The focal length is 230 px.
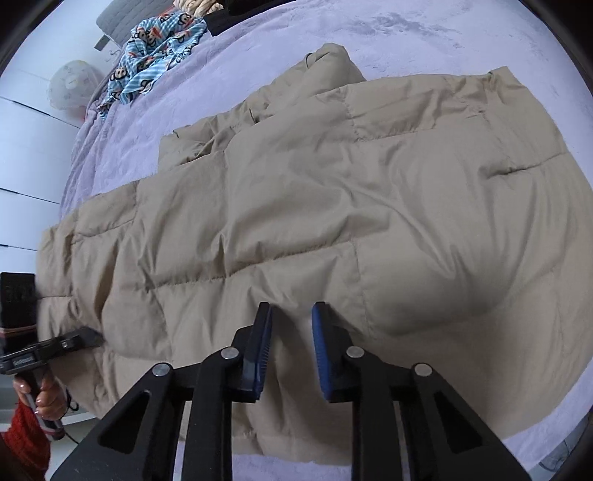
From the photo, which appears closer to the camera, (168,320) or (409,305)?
(409,305)

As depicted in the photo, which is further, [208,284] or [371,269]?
[208,284]

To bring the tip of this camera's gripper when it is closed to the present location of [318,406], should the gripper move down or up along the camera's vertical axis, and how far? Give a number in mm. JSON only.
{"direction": "down", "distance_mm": 58}

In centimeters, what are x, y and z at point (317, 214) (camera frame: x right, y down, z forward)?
(1.6, -2.3, 13.3)

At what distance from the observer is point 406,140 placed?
0.421 feet

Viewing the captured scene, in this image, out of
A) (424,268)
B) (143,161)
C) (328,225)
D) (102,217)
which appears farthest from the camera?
(143,161)

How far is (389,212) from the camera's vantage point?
4.77 inches

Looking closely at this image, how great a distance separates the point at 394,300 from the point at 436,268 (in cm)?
2.9

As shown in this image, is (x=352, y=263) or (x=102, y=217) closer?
(x=352, y=263)

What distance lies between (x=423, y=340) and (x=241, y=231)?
13.1 cm

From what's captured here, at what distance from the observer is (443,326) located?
4.03 inches

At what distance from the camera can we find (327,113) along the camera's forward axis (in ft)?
0.469

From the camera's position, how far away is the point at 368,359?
0.079 metres

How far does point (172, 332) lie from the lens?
163 millimetres

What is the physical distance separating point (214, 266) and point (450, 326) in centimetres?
16.0

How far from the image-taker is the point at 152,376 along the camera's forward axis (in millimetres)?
67

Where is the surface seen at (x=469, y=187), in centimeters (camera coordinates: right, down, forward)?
(10.9, -4.0, 10.3)

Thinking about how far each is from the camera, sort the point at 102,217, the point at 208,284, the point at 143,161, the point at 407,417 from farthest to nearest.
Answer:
the point at 143,161
the point at 102,217
the point at 208,284
the point at 407,417

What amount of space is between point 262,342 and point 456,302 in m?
0.103

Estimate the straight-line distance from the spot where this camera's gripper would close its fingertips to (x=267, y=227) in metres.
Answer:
0.056

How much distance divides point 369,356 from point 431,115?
0.164m

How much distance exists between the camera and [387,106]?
0.129m

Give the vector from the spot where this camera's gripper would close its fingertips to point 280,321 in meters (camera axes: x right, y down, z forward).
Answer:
(-0.007, 0.004, 0.000)

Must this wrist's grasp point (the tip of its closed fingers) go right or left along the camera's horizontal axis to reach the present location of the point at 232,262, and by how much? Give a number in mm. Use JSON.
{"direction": "left", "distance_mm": 40}

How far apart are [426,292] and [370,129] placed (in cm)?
11.4

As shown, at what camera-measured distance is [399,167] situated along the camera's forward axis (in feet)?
0.410

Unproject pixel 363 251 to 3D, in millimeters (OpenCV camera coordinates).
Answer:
(40, -1, 122)
